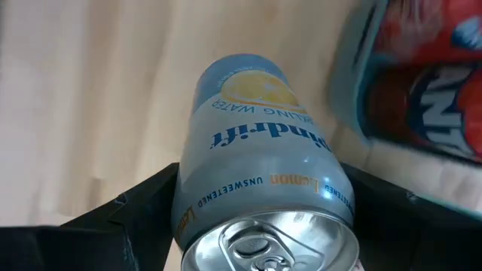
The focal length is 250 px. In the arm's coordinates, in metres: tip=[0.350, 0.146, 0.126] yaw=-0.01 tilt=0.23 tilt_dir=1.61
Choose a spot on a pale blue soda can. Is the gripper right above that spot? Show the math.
Pale blue soda can: pixel (260, 162)
Spot straight below the gripper: (264, 176)
Gap right in the image ≈ -0.004 m
Gap up in the image ≈ 0.014 m
Image right, in the arm's axes = (cos(yaw), sin(yaw)) = (cos(-0.01), sin(-0.01)) = (1.000, -0.010)
Image up, in the arm's axes = (-sin(yaw), cos(yaw)) = (0.010, 1.000)
Move = gap right × image right + gap up × image up = -0.004 × (1.000, -0.010) + 0.014 × (0.010, 1.000) = (-0.004, 0.014) m
New position = tip + move = (0.350, 0.146) + (-0.004, 0.014) = (0.346, 0.160) m
Length of the move = √((-0.004)² + 0.014²) = 0.015 m
Lined up (within 0.02 m)? 0.015 < 0.02, so yes
